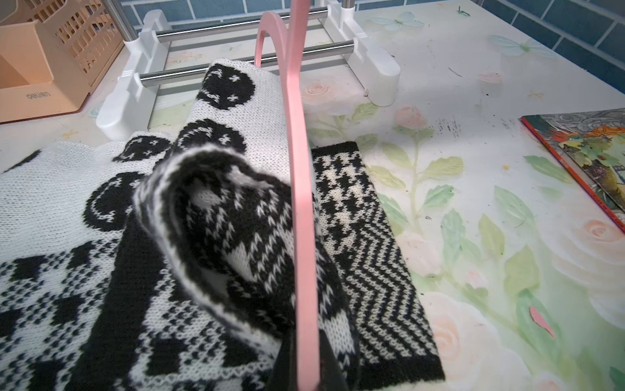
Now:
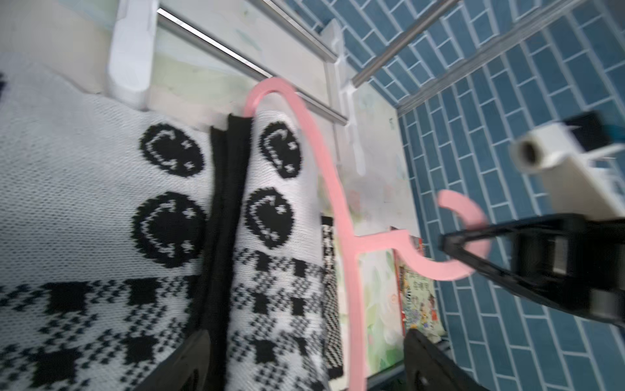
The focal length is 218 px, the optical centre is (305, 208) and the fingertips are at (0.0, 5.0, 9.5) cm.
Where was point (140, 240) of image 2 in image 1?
[87, 215]
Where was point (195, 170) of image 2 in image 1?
[152, 154]
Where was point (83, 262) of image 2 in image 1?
[46, 241]
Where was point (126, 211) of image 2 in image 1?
[85, 199]
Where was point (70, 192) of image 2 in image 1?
[52, 197]
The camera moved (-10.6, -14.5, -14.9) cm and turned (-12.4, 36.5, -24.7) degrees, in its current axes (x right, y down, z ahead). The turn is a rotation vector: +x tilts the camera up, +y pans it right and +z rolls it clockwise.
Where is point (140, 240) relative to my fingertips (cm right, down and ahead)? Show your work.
Same point in image 1: (87, 215)
Lens distortion: small
With the camera's turn undone = (87, 215) rotated by (12.4, -36.5, 24.7) degrees = (-1294, -574)
Disparity in x = -1294 - 140 = -1434 px
Pixels from centre = -1294 - 305 = -1599 px
Depth = (focal length * move right - pixels from centre * move ahead) / disparity = (218 * (-10.6) - (-1599) * (-14.9)) / (-1434) = (-2310.8 - 23825.1) / (-1434) = -26135.9 / (-1434) = 18.2 cm
Right of the camera ≈ -13.8 cm
Down from the camera ≈ 2.5 cm
From the fingertips = (right, down, depth) - fingertips = (-13.8, 2.5, 18.2) - (0.0, 5.0, 9.5) = (-13.8, -2.5, 8.7) cm
Between the fingers? no
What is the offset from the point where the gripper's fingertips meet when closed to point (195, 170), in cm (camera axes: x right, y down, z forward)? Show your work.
Same point in image 1: (152, 154)
Lens distortion: small
With the camera's turn undone = (152, 154) rotated by (12.4, -36.5, 24.7) degrees = (-289, -289)
Disparity in x = -289 - 195 = -484 px
Pixels from centre = -289 - 305 = -594 px
Depth = (focal length * move right - pixels from centre * move ahead) / disparity = (218 * (-10.6) - (-594) * (-14.9)) / (-484) = (-2310.8 - 8850.6) / (-484) = -11161.4 / (-484) = 23.1 cm
Right of the camera ≈ -11.7 cm
Down from the camera ≈ -3.8 cm
From the fingertips = (right, down, depth) - fingertips = (-11.7, -3.8, 23.1) - (0.0, 5.0, 9.5) = (-11.7, -8.8, 13.6) cm
Between the fingers? no
